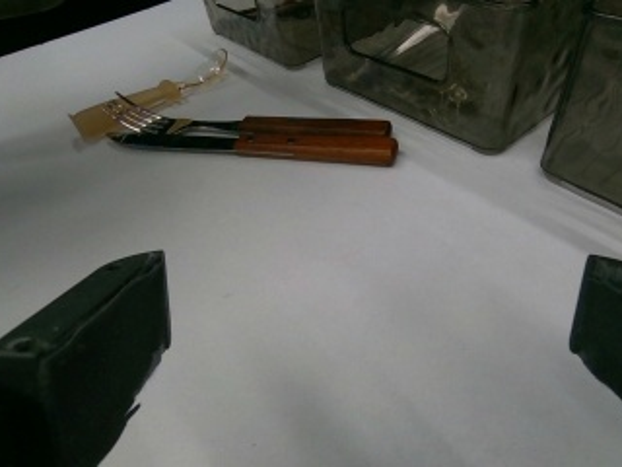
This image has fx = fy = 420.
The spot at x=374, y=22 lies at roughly 249 mm from the camera.
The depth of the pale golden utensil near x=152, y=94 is 326 mm.
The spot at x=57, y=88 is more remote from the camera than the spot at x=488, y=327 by 230 mm.
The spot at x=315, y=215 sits 215 mm from the camera.
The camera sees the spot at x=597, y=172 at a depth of 184 mm.
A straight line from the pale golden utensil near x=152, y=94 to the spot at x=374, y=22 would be 177 mm long.
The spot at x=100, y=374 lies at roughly 64 mm from the camera.
